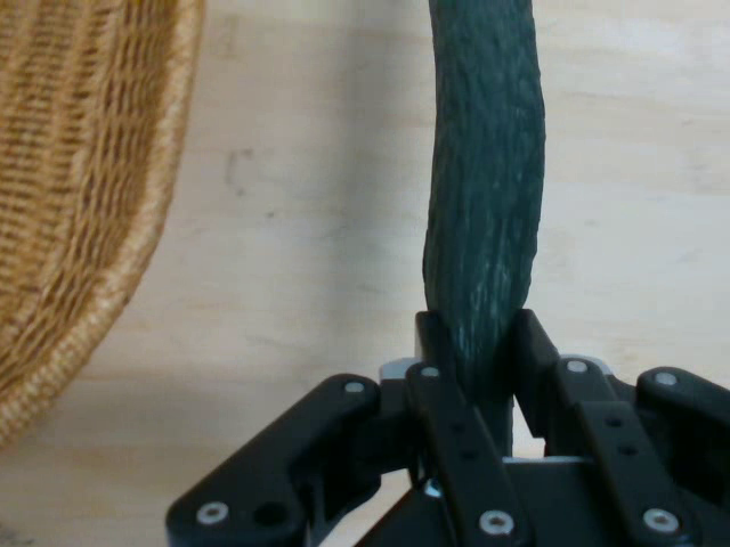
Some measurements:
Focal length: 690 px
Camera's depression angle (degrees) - 70°
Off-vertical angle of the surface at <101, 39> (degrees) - 77°
